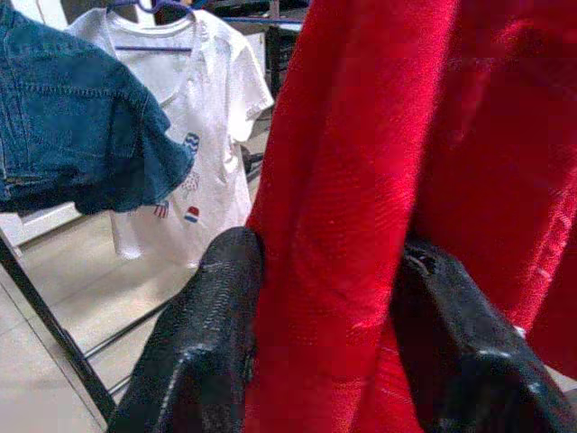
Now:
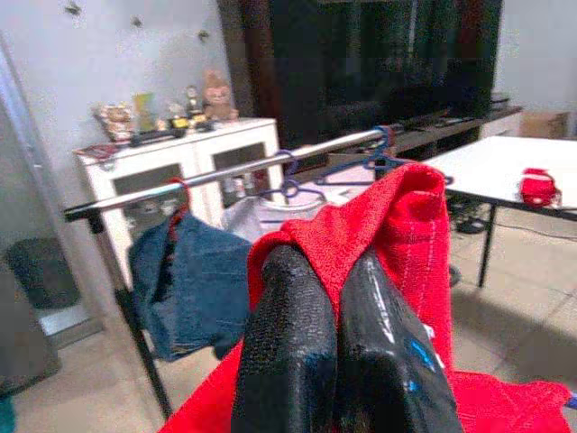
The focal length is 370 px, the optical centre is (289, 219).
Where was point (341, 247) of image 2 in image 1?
moved
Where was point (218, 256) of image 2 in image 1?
[52, 62]
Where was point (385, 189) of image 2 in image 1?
moved
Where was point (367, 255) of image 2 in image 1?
on the gripper
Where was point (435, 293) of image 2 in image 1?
moved
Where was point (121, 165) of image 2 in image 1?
out of view
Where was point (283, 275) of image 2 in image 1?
on the gripper
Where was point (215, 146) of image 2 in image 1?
out of view
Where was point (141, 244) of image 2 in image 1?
out of view
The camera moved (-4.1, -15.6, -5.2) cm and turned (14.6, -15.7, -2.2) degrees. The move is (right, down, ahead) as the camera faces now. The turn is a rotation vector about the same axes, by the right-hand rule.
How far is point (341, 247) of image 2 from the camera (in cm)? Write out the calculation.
In image 1: it moved, so can't triangulate
Depth: about 7.8 cm
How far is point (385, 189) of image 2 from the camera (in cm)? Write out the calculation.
In image 1: it moved, so can't triangulate
Depth: about 9.4 cm
